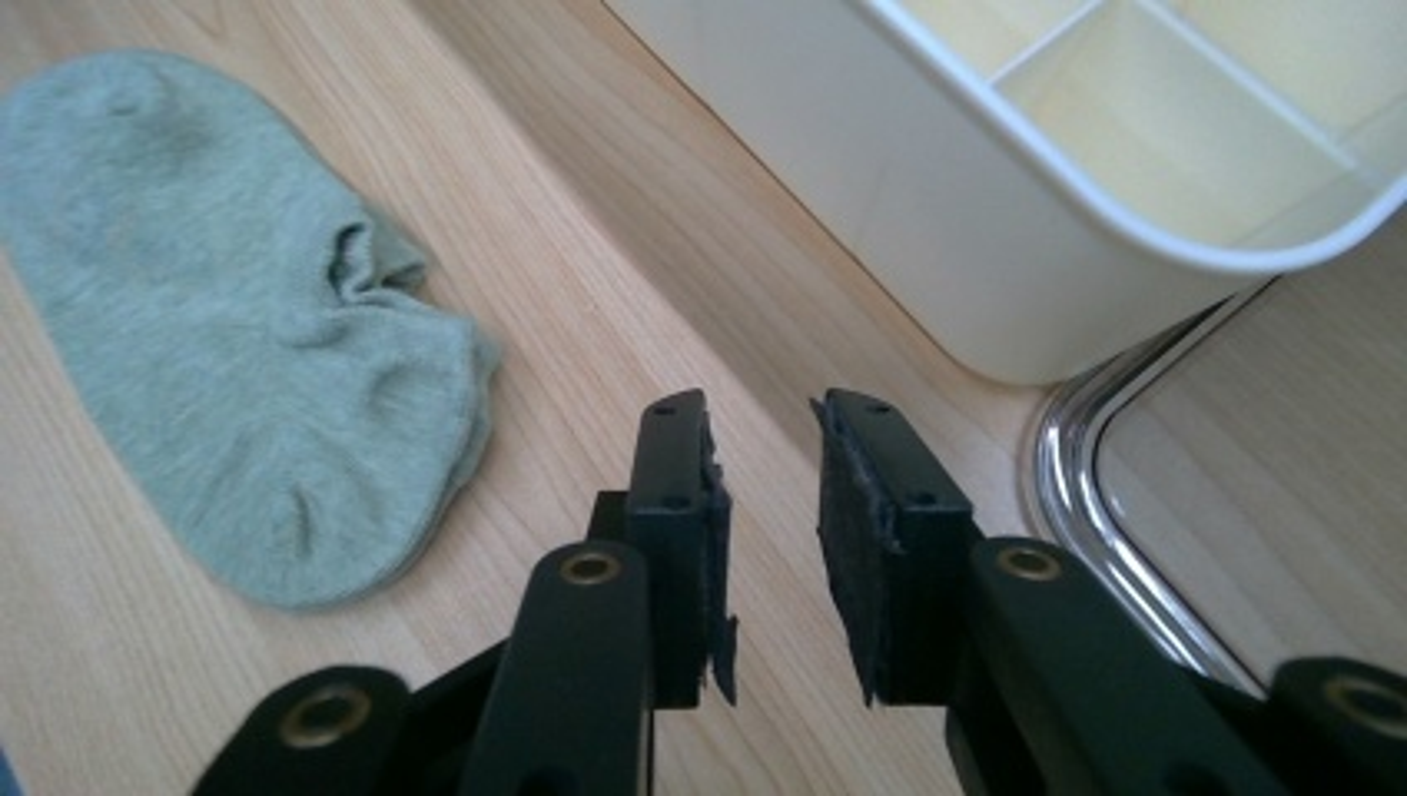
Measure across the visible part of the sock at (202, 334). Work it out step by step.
Actual span ≈ 8.2 cm
Opposite edges: (93, 418), (369, 206)
Span in the image = sqrt((369 - 93)^2 + (418 - 206)^2) = 348 px
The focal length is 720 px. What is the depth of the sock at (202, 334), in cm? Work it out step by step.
Distance = focal length * actual span / span in the image = 720 * 8.2 / 348 = 17.0 cm
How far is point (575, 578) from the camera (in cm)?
6.8
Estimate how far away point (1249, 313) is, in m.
0.177
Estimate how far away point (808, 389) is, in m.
0.175
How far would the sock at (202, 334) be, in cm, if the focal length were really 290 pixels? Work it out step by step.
Distance = focal length * actual span / span in the image = 290 * 8.2 / 348 = 6.8 cm
